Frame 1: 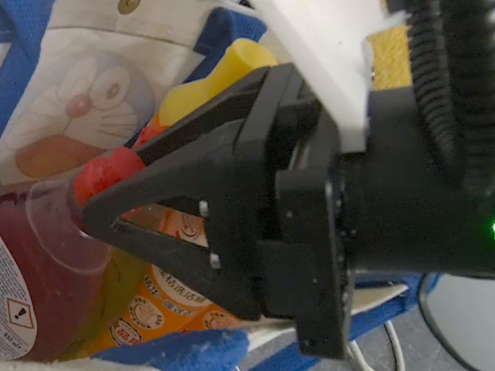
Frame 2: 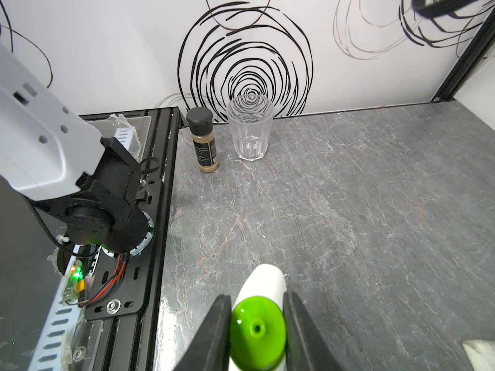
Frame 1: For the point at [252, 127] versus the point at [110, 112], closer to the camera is the point at [252, 127].
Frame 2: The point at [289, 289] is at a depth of 28 cm.
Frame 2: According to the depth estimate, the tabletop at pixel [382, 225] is 32 cm from the camera.
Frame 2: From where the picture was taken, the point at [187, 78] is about 47 cm away.
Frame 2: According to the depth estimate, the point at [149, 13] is 38 cm from the camera.
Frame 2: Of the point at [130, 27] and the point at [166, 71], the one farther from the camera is the point at [166, 71].
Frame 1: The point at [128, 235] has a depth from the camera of 20 cm.
